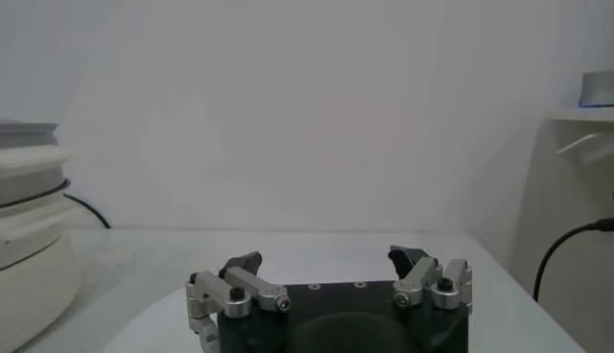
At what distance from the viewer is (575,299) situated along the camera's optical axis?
1.674 feet

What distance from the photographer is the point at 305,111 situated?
1.799ft

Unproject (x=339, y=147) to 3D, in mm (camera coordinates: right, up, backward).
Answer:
(52, 62, -559)

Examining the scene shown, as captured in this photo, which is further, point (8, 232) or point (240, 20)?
point (240, 20)

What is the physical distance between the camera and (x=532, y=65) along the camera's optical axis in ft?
1.59

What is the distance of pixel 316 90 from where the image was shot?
1.759ft

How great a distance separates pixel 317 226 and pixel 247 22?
37.8cm

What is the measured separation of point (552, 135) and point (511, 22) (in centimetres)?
18.8

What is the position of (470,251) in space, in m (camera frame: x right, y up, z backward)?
(0.258, -0.111, -0.503)

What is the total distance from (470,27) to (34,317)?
0.67m

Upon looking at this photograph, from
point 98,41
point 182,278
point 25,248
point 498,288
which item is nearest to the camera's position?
point 25,248

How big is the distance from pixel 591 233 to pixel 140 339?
24.47 inches

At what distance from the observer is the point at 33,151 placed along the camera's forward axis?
0.972 ft

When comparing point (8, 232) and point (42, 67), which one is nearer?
point (8, 232)

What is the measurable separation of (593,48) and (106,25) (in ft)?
2.59

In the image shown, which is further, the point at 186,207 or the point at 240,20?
the point at 186,207

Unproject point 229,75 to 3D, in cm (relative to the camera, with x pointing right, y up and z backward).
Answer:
(-13.8, 18.5, -54.6)

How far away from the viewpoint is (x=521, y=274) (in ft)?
1.87

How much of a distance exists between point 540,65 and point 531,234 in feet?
0.92

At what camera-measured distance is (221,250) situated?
539 mm

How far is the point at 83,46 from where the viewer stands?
1.850ft

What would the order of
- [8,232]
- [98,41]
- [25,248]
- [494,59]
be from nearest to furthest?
1. [8,232]
2. [25,248]
3. [494,59]
4. [98,41]

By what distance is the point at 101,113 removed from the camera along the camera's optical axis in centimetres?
59.4
